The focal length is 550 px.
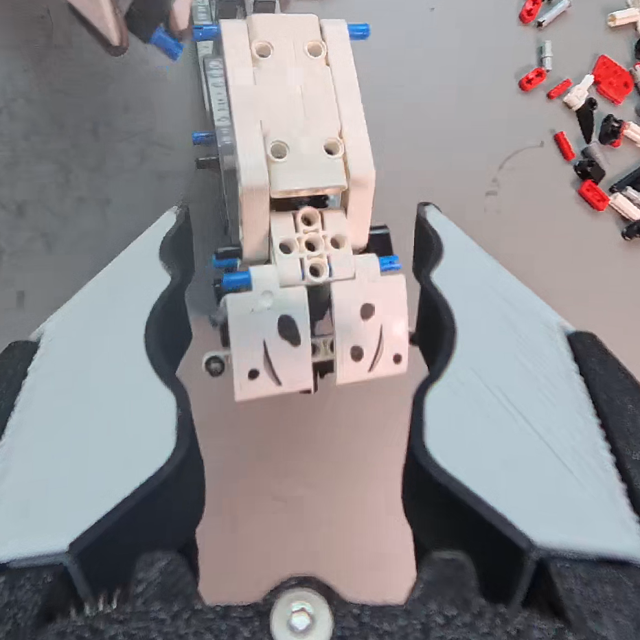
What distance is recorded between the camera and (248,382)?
0.540 ft

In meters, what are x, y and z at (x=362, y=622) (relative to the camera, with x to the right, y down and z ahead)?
(0.004, 0.028, 0.055)

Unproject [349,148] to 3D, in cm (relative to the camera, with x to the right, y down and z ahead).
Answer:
(0.9, -5.2, 16.0)

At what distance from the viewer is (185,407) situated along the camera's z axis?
8.1 centimetres

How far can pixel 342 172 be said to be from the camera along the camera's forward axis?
0.525 ft

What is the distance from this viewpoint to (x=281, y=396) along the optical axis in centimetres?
24.1

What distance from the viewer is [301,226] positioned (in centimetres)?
16.5

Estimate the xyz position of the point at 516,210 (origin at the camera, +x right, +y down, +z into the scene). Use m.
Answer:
(0.099, -0.057, 0.276)

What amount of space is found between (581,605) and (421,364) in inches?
7.84

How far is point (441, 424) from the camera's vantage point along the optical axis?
3.09 inches

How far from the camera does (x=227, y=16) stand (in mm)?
238

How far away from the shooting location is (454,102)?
0.27m

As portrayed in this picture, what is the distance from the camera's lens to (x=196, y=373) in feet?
0.76
